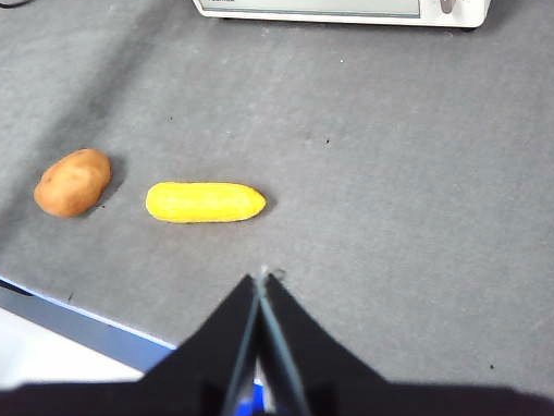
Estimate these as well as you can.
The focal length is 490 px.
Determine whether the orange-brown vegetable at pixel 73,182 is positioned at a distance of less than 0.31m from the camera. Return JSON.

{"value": false}

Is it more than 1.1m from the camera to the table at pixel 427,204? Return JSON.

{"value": false}

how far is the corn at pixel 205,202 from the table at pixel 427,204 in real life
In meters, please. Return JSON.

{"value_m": 0.217}

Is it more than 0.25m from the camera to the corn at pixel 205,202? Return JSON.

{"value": true}

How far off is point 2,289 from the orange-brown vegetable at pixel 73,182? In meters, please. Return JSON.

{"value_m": 0.161}

